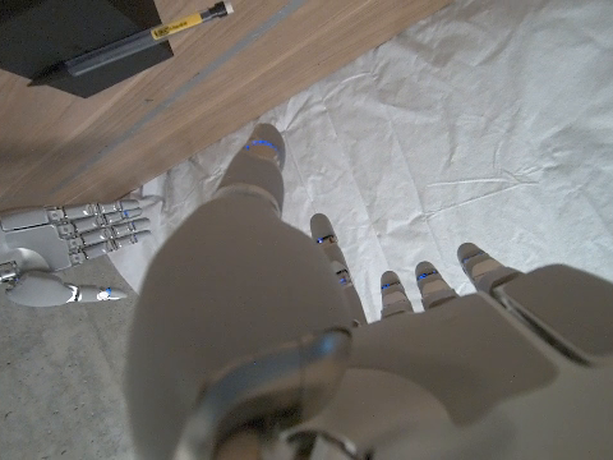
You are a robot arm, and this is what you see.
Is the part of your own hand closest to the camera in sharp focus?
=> No, it's a little blurry
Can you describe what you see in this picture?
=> Two metallic robot hands are near a wooden surface and a crumpled white sheet, with a yellow-labelled pen on a black object at the top left and a grey floor below.
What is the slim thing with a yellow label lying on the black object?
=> A pen or marker
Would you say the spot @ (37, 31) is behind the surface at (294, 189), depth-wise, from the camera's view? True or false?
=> false
